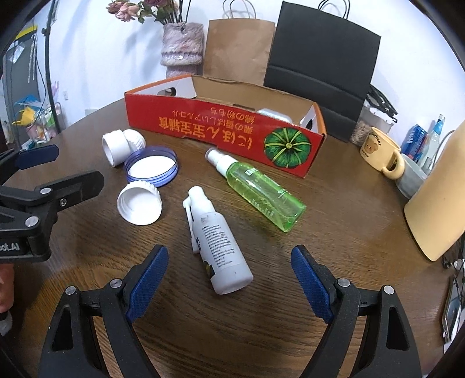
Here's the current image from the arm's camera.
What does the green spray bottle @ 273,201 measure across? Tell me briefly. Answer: The estimated width of the green spray bottle @ 273,201 is 0.030 meters.
